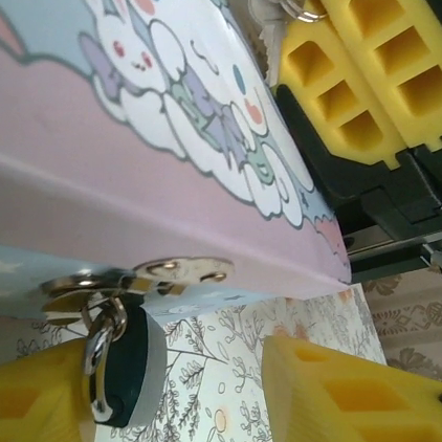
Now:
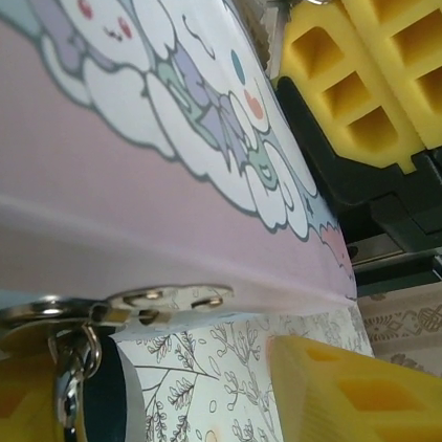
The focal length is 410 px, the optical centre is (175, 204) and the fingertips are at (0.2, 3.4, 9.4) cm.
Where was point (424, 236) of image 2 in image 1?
[410, 225]
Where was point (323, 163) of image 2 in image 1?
[318, 162]
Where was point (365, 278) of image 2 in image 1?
[360, 265]
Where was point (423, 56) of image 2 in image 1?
[402, 66]
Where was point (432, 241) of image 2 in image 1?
[417, 229]
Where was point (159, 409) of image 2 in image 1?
[172, 387]
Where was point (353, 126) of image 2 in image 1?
[344, 127]
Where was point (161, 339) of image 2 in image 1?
[173, 325]
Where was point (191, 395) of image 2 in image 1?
[201, 376]
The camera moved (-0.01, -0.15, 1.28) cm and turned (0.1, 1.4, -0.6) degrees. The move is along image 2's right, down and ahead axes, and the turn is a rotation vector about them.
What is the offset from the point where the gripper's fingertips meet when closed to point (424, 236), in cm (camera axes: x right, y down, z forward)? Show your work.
Same point in image 1: (410, 225)
Lens distortion: small
Without the rotation = (410, 225) rotated by (-0.1, -1.4, 0.6) degrees = (397, 228)
Shift in x = 397 - 424 = -27 px
Pixels from centre = 397 - 175 = 222 px
Depth = (focal length * move right - pixels from centre * move ahead) / shift = (410 * (-0.01) - 222 * 1.28) / (-27) = (-4.1 - 284.16) / (-27) = -288.26 / (-27) = 10.7 cm
Right of the camera = (x - centre x) * depth / focal length = (424 - 175) * 10.7 / 410 = 6.5 cm
Down from the camera = (y - centre y) * depth / focal length = (236 - 204) * 10.7 / 410 = 0.8 cm
Offset = (right, down, depth) - fingertips = (6.5, 0.8, 10.7) - (0.2, 3.4, 9.4) = (6.3, -2.6, 1.3) cm
If I closed now, would that point be between the fingertips? no
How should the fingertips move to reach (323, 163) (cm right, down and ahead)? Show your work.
Same point in image 1: (318, 162)
Lens distortion: small
Without the rotation = (318, 162) rotated by (-0.1, -1.4, 0.6) degrees = (307, 164)
Shift in x = 307 - 323 = -16 px
Pixels from centre = 307 - 175 = 132 px
Depth = (focal length * move right - pixels from centre * move ahead) / shift = (410 * (-0.01) - 132 * 1.28) / (-16) = (-4.1 - 168.96) / (-16) = -173.06 / (-16) = 10.8 cm
Right of the camera = (x - centre x) * depth / focal length = (323 - 175) * 10.8 / 410 = 3.9 cm
Down from the camera = (y - centre y) * depth / focal length = (163 - 204) * 10.8 / 410 = -1.1 cm
Offset = (right, down, depth) - fingertips = (3.9, -1.1, 10.8) - (0.2, 3.4, 9.4) = (3.7, -4.5, 1.4) cm
If I closed now, would that point be between the fingertips? no
